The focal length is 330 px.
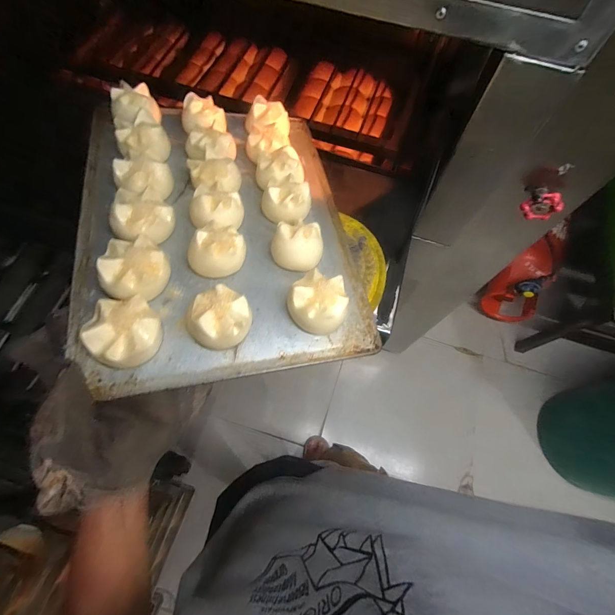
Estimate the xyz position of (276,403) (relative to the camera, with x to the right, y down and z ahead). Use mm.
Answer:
(-125, 393, 1350)

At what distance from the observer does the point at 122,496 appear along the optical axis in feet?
1.08

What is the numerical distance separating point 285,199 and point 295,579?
386 mm

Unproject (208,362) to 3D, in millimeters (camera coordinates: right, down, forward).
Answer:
(-103, 57, 346)

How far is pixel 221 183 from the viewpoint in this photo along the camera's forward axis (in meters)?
0.42

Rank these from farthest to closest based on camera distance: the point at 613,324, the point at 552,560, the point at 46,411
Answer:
the point at 613,324 > the point at 46,411 > the point at 552,560

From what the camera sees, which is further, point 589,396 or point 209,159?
point 589,396

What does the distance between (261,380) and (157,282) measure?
106.2cm

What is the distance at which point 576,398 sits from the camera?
1.26 m

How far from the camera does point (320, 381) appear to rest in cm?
137.2

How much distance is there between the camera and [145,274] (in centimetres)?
33.5

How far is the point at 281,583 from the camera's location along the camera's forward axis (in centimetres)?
26.1

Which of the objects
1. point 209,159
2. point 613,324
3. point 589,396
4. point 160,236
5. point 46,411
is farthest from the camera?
point 589,396

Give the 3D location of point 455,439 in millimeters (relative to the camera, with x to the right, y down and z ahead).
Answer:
(623, 554, 1363)

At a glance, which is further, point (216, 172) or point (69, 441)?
point (216, 172)

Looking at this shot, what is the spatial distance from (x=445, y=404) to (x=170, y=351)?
1388 mm

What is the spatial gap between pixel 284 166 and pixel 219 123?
0.433 ft

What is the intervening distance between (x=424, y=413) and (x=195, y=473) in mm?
964

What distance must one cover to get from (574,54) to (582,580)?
1.407ft

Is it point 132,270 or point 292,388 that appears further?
point 292,388

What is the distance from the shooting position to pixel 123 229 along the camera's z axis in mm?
369

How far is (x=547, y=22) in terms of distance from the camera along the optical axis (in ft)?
0.96

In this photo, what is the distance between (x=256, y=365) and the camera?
35.2 centimetres
